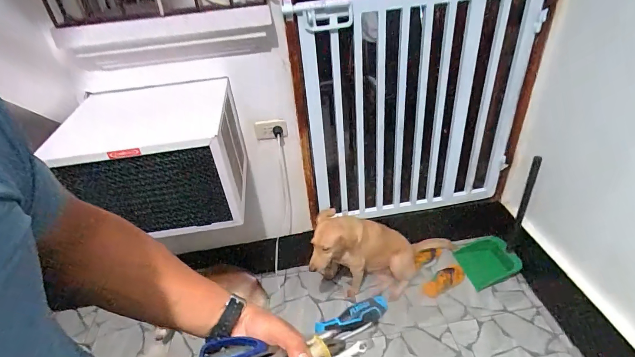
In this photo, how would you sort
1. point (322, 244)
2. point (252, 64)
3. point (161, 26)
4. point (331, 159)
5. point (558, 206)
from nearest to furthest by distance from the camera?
point (161, 26)
point (252, 64)
point (322, 244)
point (558, 206)
point (331, 159)

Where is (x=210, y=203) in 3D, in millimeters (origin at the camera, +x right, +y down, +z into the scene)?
(-312, 74, 983)

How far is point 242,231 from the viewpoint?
1664mm

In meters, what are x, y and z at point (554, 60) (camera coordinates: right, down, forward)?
(0.895, -0.446, 1.272)

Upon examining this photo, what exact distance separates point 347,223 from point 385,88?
0.639 metres

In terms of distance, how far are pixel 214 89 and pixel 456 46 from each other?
855 millimetres

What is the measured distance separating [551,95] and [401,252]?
903mm

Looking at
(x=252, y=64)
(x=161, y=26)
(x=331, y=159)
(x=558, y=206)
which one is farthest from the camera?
(x=331, y=159)

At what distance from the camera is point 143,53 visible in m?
1.029

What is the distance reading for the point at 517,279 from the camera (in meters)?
1.607

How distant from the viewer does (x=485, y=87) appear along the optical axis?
138.8 centimetres

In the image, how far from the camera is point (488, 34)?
118.4 centimetres

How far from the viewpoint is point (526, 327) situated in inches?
56.28

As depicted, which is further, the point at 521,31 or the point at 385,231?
the point at 385,231

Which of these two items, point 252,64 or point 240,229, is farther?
point 240,229

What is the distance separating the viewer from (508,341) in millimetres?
1381

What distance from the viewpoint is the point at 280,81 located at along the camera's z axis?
1.157 m

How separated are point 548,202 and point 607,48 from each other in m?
0.673

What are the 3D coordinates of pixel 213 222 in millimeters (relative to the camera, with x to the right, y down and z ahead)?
(-316, 134, 1020)

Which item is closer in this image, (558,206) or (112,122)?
(112,122)

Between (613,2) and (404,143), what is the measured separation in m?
0.820

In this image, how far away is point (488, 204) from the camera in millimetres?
1742

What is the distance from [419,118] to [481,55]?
1.058 ft
